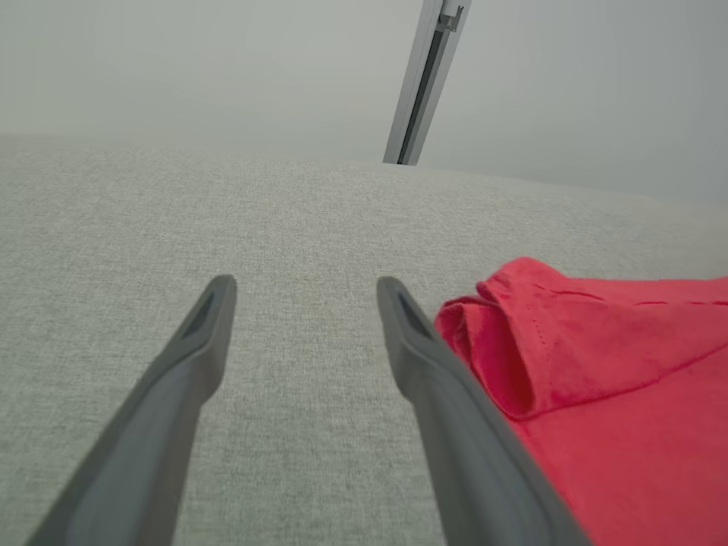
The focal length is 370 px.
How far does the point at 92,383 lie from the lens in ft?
0.47

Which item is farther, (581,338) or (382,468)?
(581,338)

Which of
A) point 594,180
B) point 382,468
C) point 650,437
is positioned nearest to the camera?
point 382,468

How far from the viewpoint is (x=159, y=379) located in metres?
0.07

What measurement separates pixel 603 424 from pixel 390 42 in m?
0.59

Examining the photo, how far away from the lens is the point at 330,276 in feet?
0.72

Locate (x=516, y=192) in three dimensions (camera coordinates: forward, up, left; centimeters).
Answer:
(38.2, 8.0, -14.9)

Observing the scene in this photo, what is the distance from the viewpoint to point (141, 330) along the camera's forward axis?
16.5 centimetres

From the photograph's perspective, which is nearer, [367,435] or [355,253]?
[367,435]

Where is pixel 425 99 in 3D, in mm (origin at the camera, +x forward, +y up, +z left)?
(665, 308, -107)

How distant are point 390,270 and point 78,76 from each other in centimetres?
62.1

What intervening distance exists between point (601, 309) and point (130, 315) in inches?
9.23

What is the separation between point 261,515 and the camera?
0.12 m

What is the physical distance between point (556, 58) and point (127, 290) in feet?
2.43

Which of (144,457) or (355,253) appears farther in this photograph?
(355,253)

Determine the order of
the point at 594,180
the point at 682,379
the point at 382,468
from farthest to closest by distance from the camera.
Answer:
the point at 594,180 > the point at 682,379 > the point at 382,468

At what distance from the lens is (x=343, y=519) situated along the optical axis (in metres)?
0.13

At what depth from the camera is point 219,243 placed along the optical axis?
225 millimetres

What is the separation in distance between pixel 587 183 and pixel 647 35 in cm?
27.1

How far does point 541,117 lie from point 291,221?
0.63 meters

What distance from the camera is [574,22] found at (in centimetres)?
60.8

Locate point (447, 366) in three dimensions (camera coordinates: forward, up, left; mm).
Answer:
(78, -19, -17)

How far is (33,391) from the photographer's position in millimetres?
133
